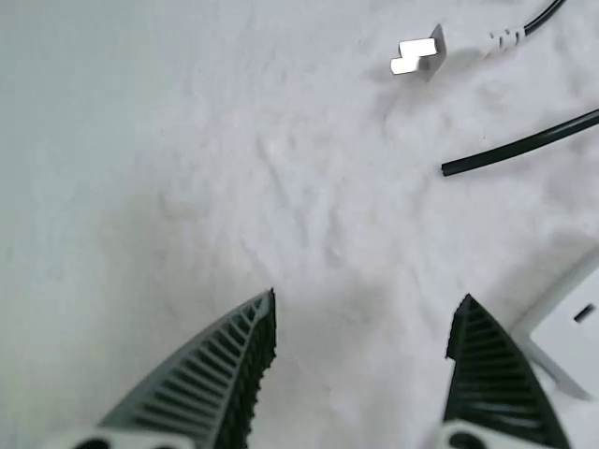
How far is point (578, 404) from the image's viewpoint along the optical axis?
0.425ft

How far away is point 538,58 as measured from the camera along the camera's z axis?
0.15 metres

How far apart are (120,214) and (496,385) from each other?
0.510ft

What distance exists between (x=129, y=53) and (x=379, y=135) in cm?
12.7

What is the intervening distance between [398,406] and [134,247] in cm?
11.9

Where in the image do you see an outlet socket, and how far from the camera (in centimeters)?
[562,329], 13.1 centimeters

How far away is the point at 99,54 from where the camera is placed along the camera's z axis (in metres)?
0.21

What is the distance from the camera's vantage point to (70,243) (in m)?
0.19

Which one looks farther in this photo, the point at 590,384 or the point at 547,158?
the point at 547,158

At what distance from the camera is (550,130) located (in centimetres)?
14.4

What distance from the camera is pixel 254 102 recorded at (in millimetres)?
180

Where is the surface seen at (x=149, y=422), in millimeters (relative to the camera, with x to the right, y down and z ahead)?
(-27, 38, 81)

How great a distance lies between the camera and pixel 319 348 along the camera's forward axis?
0.497ft

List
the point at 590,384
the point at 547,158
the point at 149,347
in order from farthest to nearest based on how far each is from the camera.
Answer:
the point at 149,347 > the point at 547,158 > the point at 590,384

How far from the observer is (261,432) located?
0.492 ft

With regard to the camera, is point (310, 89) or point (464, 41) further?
point (310, 89)

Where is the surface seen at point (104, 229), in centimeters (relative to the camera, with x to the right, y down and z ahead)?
(-8.1, 0.5, 18.5)
